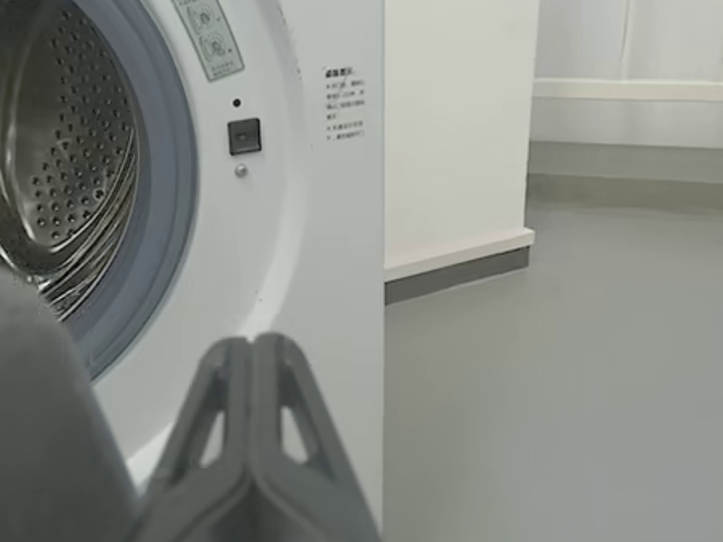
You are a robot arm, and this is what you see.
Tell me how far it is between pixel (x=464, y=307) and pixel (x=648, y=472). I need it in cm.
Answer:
46.8
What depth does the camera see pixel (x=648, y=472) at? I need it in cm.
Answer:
94.7
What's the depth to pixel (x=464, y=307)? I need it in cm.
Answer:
134.7
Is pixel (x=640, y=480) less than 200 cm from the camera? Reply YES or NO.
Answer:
YES
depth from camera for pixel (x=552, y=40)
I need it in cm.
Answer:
191.0
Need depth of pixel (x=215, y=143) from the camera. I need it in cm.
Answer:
50.5
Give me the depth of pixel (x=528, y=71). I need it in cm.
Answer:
134.6
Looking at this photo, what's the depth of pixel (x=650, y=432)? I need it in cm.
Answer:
101.9
